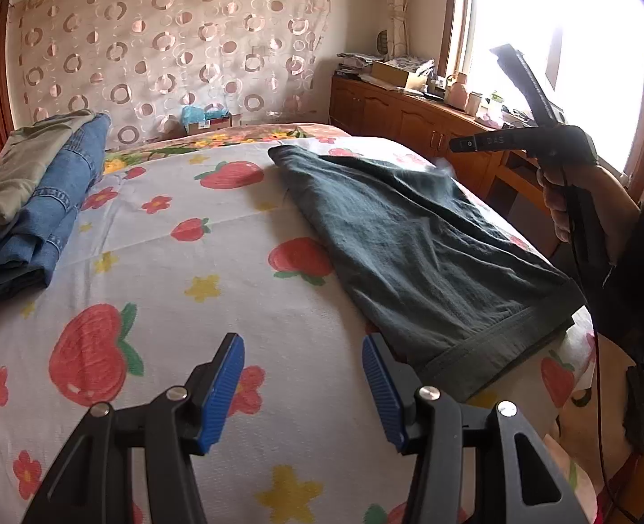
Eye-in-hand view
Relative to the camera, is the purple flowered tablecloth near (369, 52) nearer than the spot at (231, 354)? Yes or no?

Can't see any purple flowered tablecloth.

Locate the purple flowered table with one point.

Not in this picture.

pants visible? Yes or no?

Yes.

